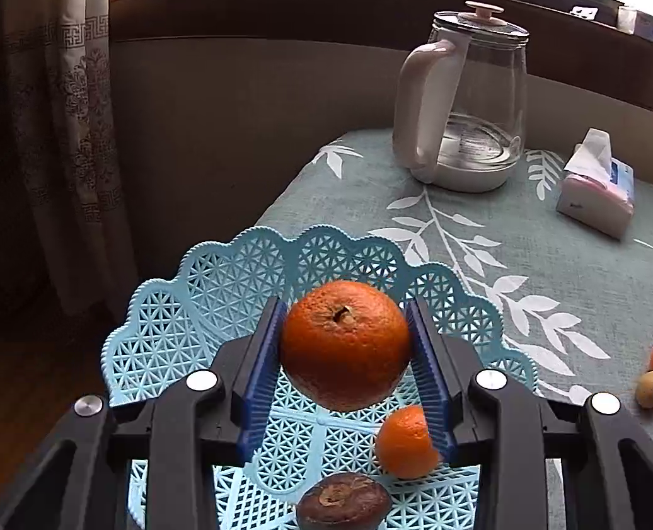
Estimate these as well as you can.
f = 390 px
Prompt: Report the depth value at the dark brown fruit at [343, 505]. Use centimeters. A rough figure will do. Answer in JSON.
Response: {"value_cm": 15}

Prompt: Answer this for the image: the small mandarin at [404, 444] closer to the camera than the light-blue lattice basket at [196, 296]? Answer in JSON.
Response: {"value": true}

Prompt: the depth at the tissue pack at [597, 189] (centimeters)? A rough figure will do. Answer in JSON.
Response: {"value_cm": 34}

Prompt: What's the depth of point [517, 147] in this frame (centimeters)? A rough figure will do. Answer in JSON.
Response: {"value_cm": 40}

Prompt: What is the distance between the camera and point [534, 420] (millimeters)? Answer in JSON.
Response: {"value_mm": 64}

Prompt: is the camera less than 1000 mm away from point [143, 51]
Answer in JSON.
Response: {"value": true}

